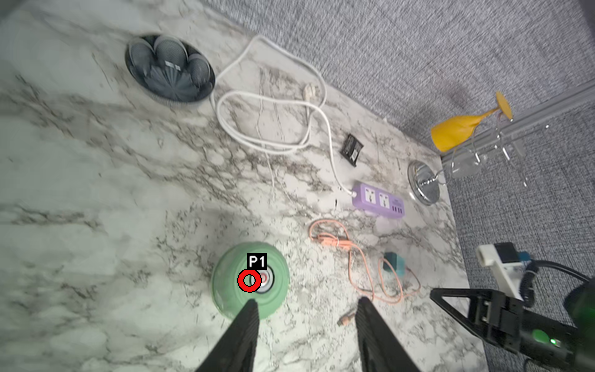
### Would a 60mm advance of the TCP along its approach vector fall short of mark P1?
Yes.

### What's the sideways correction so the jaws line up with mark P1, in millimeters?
It's 57mm left.

